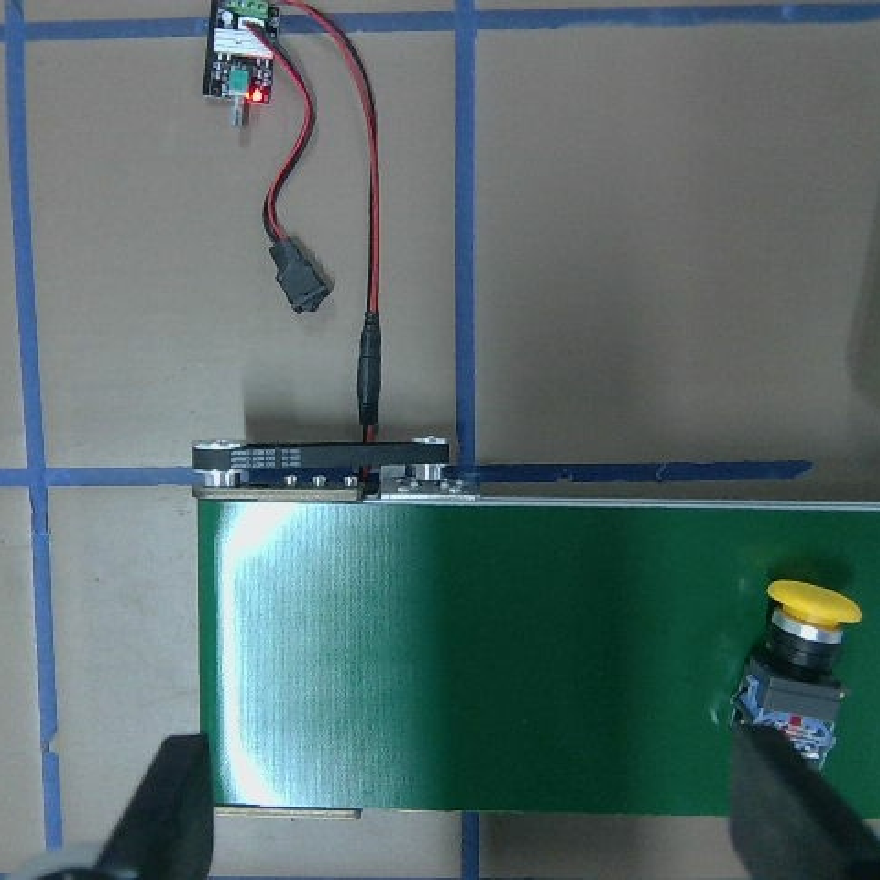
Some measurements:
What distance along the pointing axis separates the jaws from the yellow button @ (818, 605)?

Approx. 21 cm.

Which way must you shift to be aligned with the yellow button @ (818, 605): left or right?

Right.

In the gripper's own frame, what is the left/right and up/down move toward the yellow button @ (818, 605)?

Right: 17 cm, down: 4 cm.

